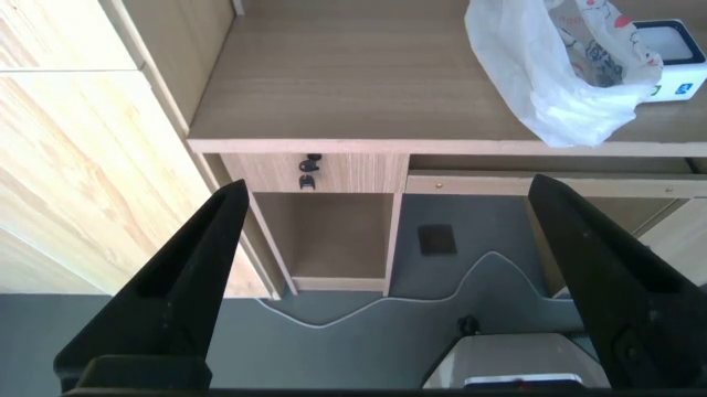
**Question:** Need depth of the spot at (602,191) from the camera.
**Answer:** 61.4 centimeters

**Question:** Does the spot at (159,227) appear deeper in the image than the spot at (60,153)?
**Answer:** yes

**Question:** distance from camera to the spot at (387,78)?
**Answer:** 58.4 centimeters

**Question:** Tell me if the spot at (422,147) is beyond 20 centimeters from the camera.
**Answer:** yes

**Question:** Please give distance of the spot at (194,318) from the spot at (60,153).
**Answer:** 61.0 centimeters

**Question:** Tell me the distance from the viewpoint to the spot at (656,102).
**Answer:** 54.9 centimeters

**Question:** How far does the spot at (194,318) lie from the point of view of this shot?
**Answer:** 9.1 centimeters

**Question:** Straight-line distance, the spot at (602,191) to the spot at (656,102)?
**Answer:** 15.4 centimeters

